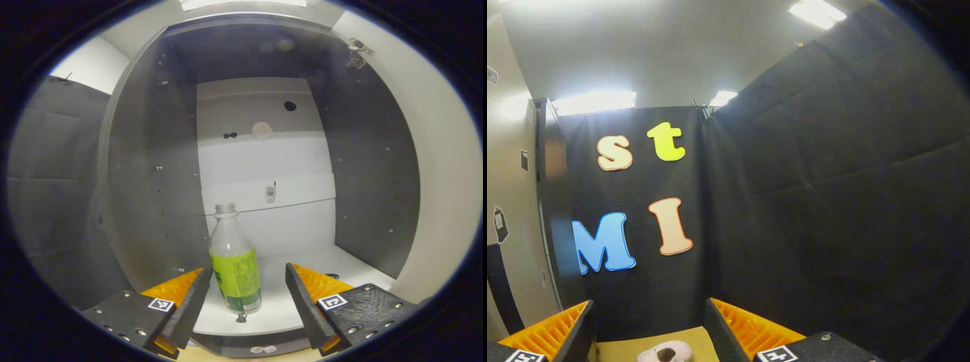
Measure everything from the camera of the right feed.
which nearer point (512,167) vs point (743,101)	Point (512,167)
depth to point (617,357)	46.8 centimeters
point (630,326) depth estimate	70.7 centimeters
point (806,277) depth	70.4 centimeters
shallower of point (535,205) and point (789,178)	Point (535,205)
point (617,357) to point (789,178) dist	95.6 centimeters
